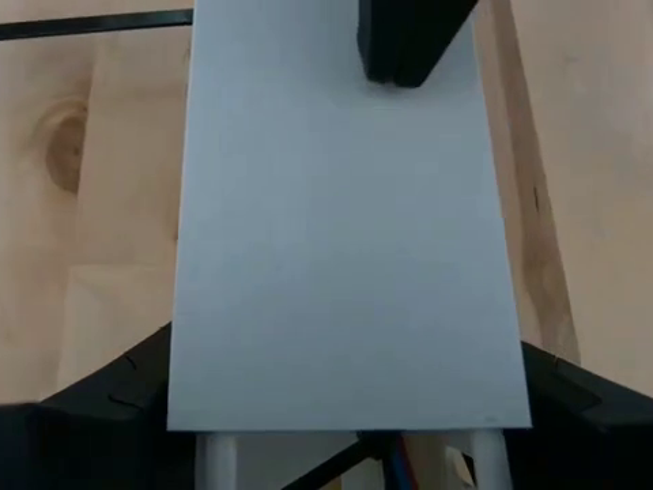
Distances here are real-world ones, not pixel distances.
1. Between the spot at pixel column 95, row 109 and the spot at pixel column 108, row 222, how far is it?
~3.9 centimetres.
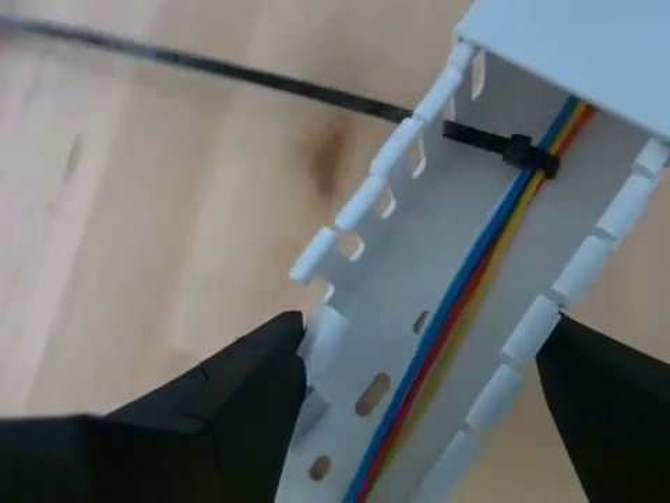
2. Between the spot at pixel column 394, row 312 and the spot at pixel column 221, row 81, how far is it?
~11.2 centimetres.
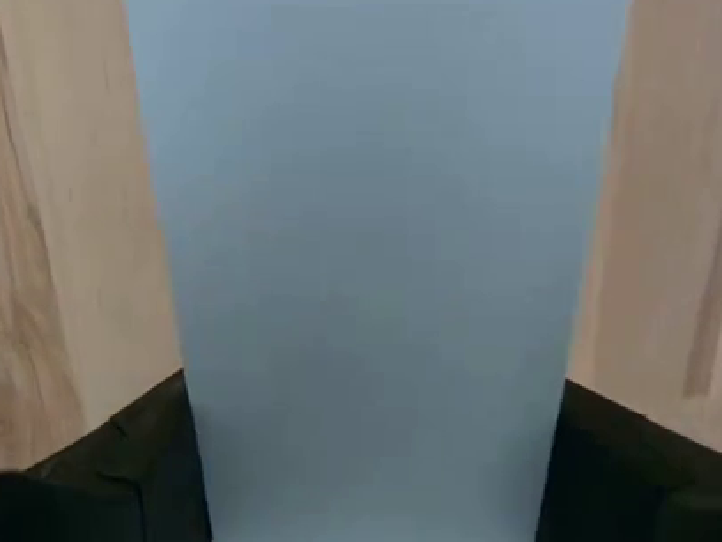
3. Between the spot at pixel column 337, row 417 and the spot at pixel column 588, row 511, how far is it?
~3.4 centimetres.
